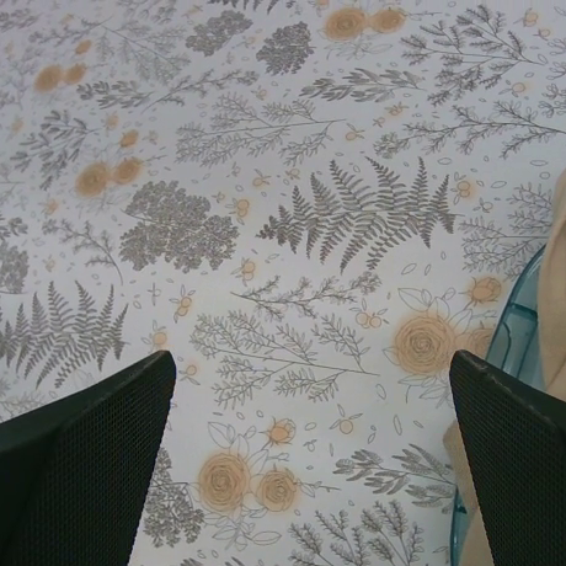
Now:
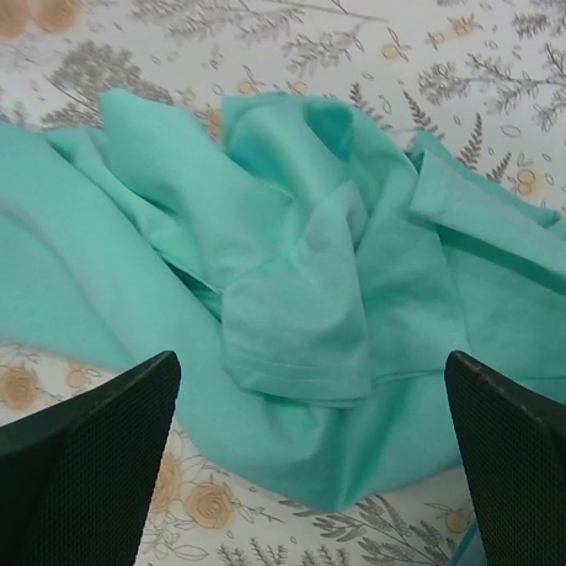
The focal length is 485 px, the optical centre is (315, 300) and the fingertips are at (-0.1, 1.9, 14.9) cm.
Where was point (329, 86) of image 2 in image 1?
[314, 167]
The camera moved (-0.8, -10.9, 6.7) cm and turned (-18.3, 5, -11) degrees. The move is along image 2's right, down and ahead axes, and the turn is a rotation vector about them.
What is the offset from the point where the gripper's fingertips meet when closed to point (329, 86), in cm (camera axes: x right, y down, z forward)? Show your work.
Match in image 1: (314, 167)
Lens distortion: small
Corrected for the turn = (314, 167) rotated by (18.3, -5, 11) degrees = (314, -24)
Parallax in y = -24 - 86 = -110 px
Pixels from centre = -24 - 300 = -324 px
Depth = (focal length * move down - pixels from centre * move ahead) / parallax = (485 * (-10.9) - (-324) * 6.7) / (-110) = (-5286.5 - (-2170.8)) / (-110) = -3115.7 / (-110) = 28.3 cm
Right of the camera = (x - centre x) * depth / focal length = (329 - 315) * 28.3 / 485 = 0.8 cm
Down from the camera = (y - centre y) * depth / focal length = (86 - 300) * 28.3 / 485 = -12.5 cm
From the fingertips = (right, down, depth) - fingertips = (0.8, -12.5, 28.3) - (-0.1, 1.9, 14.9) = (0.9, -14.4, 13.4) cm
Between the fingers? no
